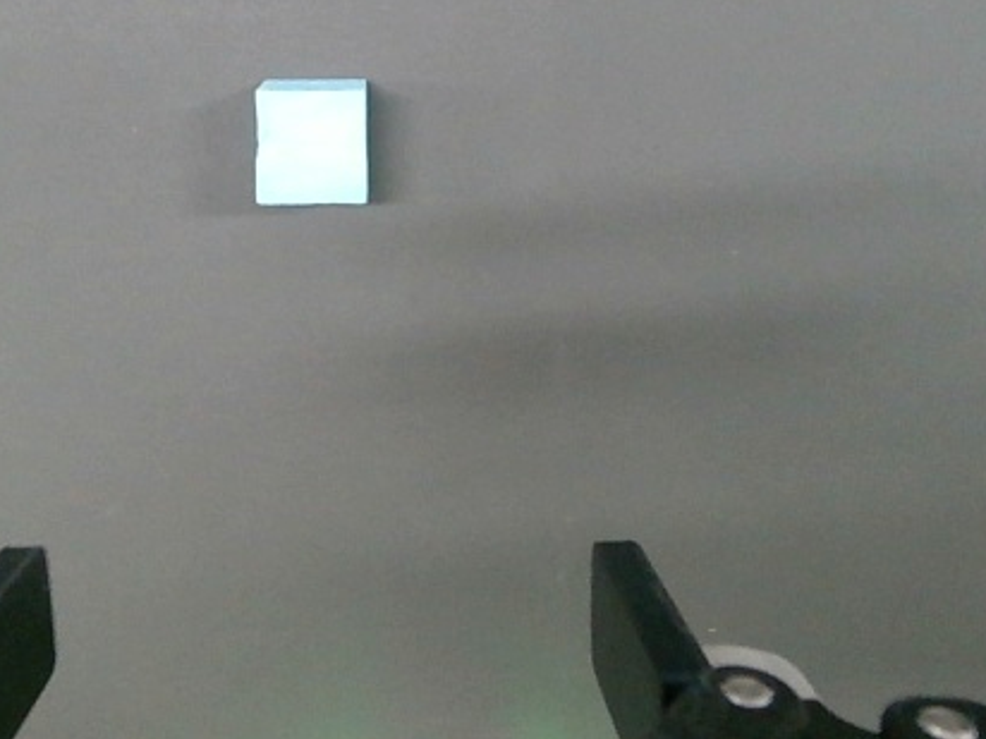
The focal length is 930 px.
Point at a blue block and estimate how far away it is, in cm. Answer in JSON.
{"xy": [314, 142], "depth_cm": 48.8}
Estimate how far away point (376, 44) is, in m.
0.534
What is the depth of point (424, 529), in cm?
61.7
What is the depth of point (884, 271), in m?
0.574
